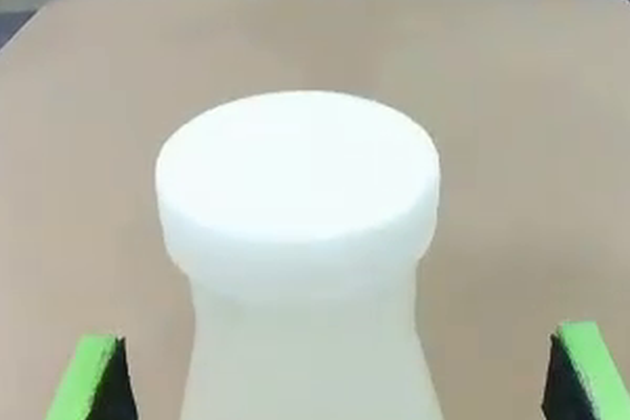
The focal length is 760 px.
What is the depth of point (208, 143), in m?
0.143
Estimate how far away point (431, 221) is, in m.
0.132
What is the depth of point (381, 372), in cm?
13.9
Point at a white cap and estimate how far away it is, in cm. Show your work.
Location: (309, 187)
Edges: (158, 194), (437, 194)
Size in the image = 437 − 158 = 279 px
Physical size ≈ 4.9 cm
Distance = focal length × physical size / size in the image = 760 × 4.9 / 279 = 13.3 cm
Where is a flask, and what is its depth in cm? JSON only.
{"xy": [290, 313], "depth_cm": 12.7}
